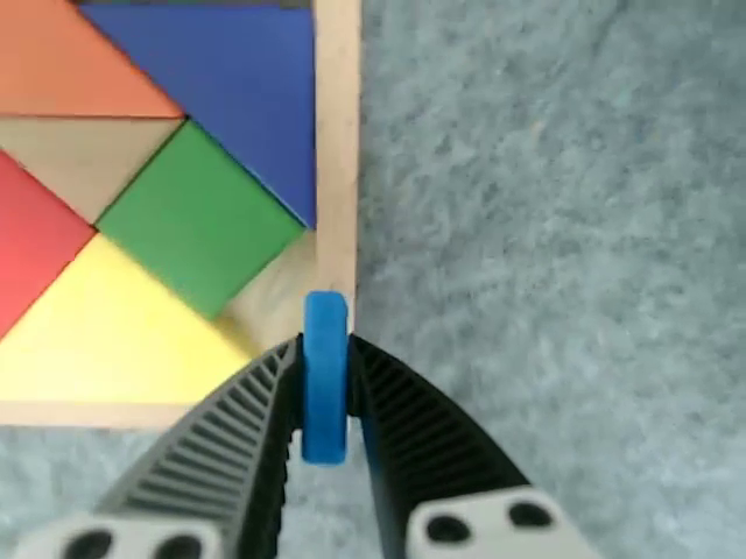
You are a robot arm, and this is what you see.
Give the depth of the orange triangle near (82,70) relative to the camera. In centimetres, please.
Roughly 11.1 cm from the viewpoint.
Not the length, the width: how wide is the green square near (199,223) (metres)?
Maybe 0.034 m.
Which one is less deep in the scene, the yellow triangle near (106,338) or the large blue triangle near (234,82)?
The large blue triangle is in front.
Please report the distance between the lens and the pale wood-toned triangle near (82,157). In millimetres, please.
Estimated at 119 mm.
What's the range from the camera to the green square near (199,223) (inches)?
It's about 4.9 in away.
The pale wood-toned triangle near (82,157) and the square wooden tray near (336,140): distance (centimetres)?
I'd say 5.7 cm.
